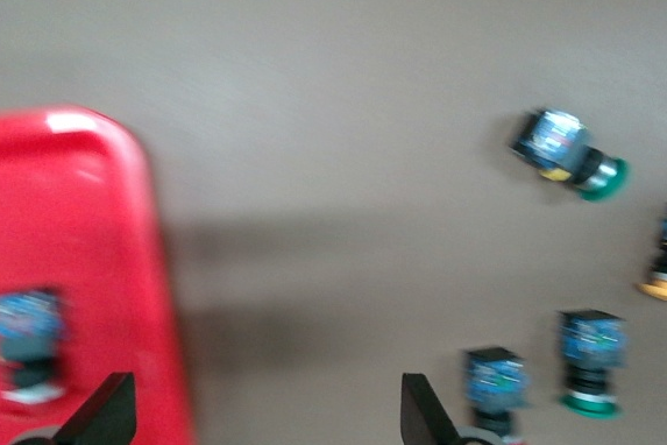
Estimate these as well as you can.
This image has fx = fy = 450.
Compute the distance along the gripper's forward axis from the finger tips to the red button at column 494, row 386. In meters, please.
0.164

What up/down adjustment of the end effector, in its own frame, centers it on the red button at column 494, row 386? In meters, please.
down by 0.082

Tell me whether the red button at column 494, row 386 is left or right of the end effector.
right

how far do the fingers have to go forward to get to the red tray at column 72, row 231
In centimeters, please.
13.5

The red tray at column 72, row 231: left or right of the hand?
left

